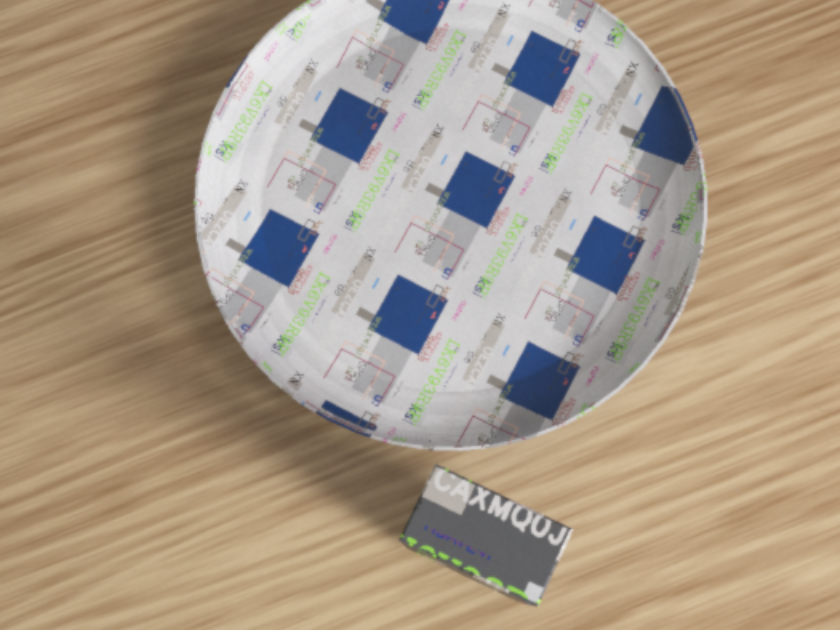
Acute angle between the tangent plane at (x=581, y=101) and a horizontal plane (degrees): 0
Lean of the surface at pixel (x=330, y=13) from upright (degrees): 62
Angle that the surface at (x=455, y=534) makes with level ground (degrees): 0
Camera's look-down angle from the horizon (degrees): 77
